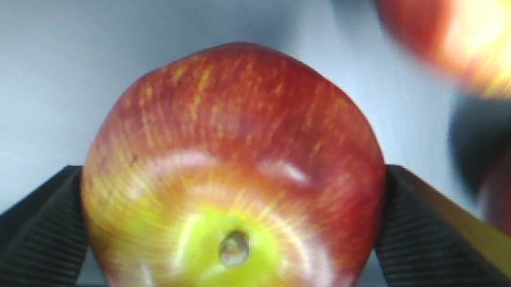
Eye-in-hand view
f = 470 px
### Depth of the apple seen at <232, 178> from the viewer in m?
approx. 0.093 m

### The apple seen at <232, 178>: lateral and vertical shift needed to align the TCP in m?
0.001 m left, 0.020 m up

